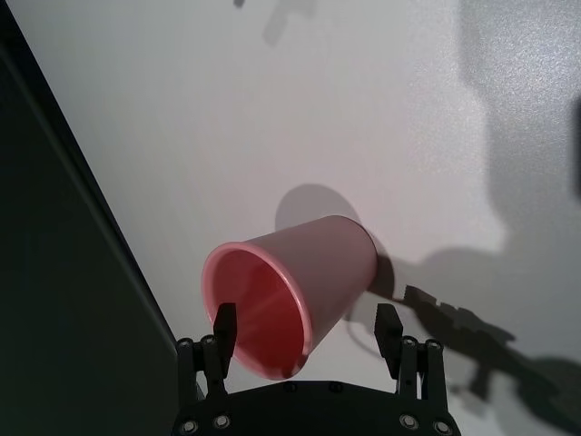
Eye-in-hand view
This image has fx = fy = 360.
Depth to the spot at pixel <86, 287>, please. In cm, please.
Looking through the camera, the spot at pixel <86, 287> is about 80.3 cm away.

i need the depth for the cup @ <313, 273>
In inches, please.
From the viewpoint of this photo, the cup @ <313, 273> is 6.1 in away.

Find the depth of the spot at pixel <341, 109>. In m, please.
Measured from the camera, the spot at pixel <341, 109> is 0.200 m away.

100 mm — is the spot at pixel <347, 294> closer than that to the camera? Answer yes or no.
No

